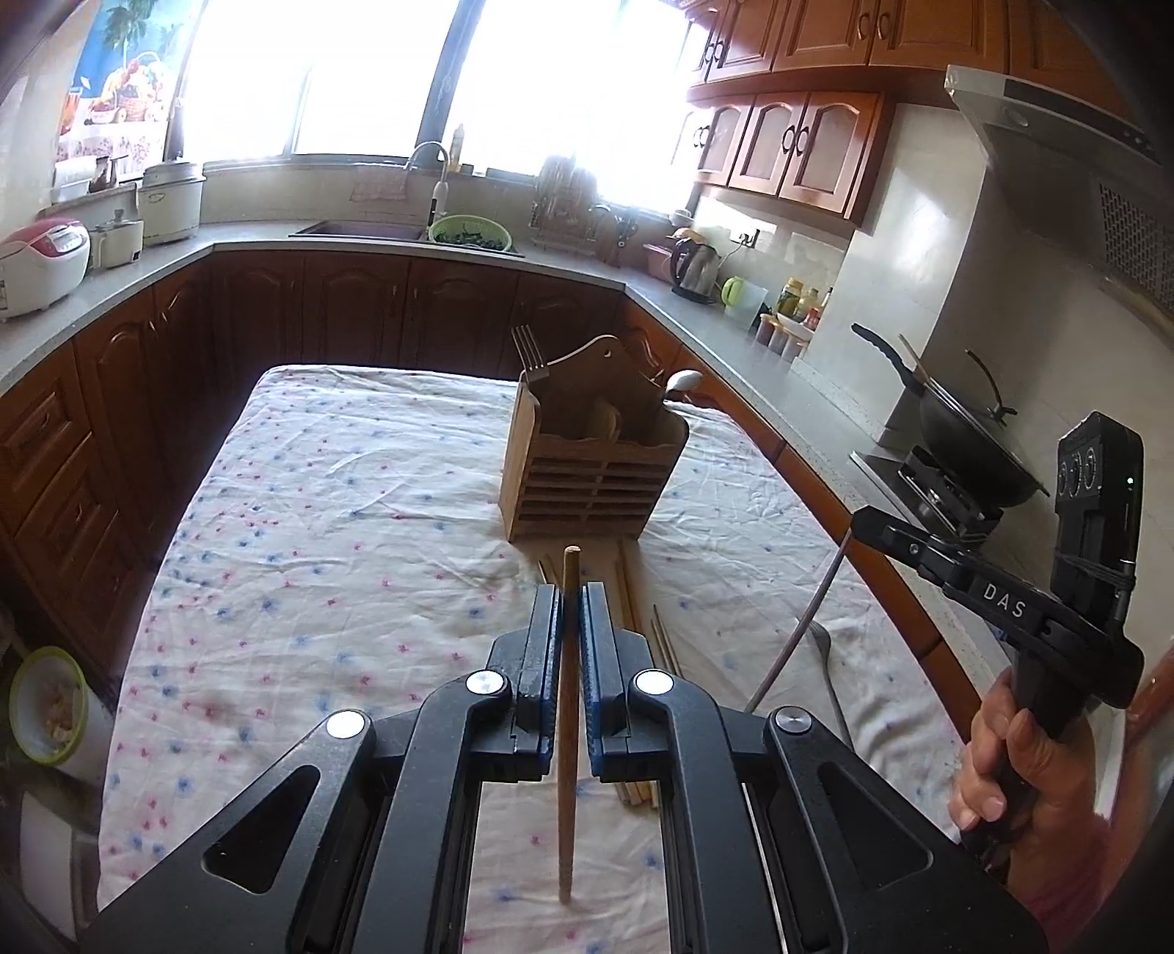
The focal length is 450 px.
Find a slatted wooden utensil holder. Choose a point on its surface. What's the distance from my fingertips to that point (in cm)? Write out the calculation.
Where the fingertips would meet: at (564, 600), depth ≈ 13.1 cm
Slatted wooden utensil holder: at (572, 478), depth ≈ 39.6 cm
Ahead = object depth - fingertip depth = 39.6 - 13.1 = 26.5 cm
Right of the fingertips ≈ 0.7 cm
Down from the fingertips ≈ -3.7 cm
Total distance = √(ahead² + right² + down²) = √(26.5² + 0.7² + (-3.7)²) = 26.8 cm
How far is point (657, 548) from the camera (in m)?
0.466
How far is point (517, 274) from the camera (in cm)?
134.8
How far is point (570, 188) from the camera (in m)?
1.528
